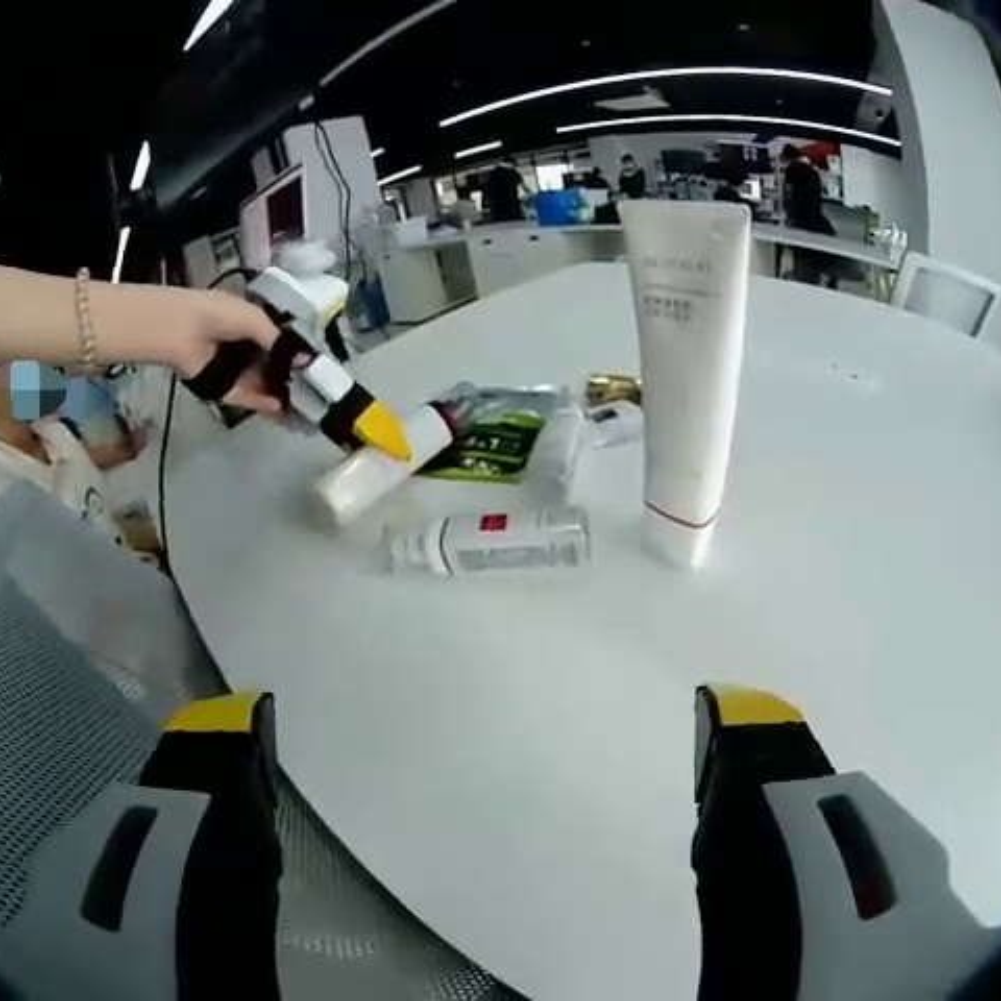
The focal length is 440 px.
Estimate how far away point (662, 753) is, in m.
0.156
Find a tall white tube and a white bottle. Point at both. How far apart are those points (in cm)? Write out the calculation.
Tall white tube: pixel (687, 249), depth ≈ 14.2 cm
White bottle: pixel (497, 541), depth ≈ 24.4 cm
Offset across the image ≈ 14.3 cm
Depth offset = 24.4 - 14.2 = 10.2 cm
Straight-line distance = √(offset across the image² + depth offset²) = √(14.3² + 10.2²) = 17.6 cm
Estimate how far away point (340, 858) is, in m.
0.144
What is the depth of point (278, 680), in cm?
22.4
